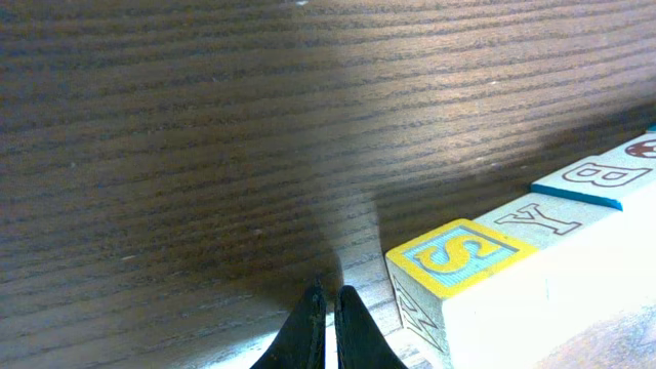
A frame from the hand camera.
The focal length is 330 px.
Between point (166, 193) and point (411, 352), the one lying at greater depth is point (411, 352).
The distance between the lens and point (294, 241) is 9.2 cm.
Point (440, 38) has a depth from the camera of 9.7 cm.
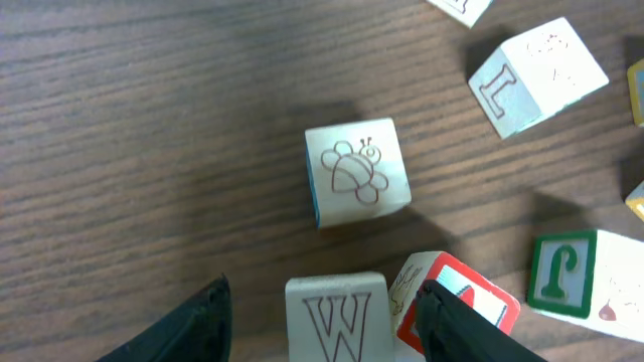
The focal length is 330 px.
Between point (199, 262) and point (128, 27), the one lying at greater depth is point (128, 27).
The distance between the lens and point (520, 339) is 12.6 cm.
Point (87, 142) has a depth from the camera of 13.6 cm.
